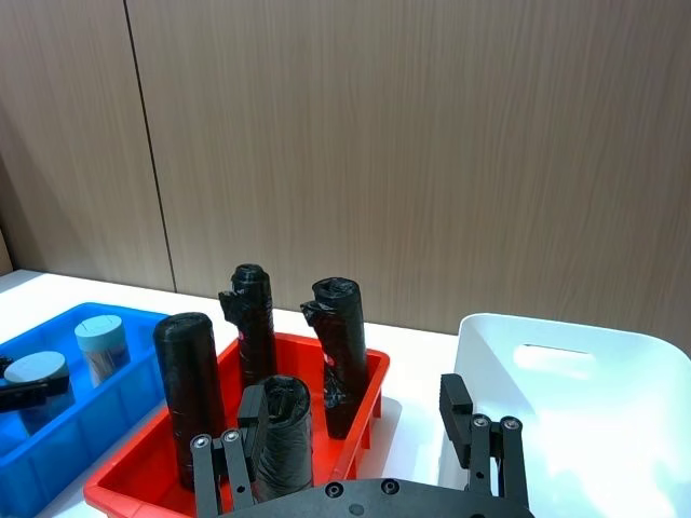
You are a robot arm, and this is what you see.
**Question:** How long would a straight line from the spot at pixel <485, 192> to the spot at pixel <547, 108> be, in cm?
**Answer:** 11.8 cm

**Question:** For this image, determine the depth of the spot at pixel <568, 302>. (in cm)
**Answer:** 56.0 cm

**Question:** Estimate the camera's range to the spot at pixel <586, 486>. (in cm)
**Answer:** 37.9 cm

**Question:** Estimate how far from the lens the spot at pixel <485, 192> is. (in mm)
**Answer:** 542 mm

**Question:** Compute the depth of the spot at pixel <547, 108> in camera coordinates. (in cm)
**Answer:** 48.8 cm

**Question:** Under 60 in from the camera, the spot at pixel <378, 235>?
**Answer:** yes

